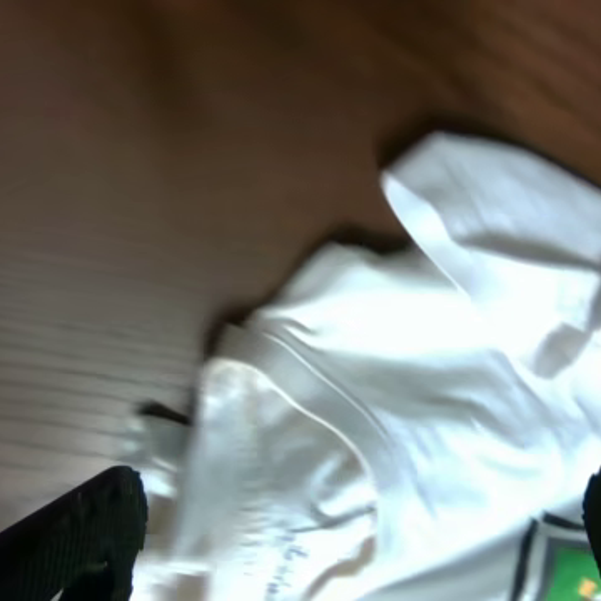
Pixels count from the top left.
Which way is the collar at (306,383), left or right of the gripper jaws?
left
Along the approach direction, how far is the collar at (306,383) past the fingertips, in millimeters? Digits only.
119
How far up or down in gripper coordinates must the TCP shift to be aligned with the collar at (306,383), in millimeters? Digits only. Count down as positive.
59
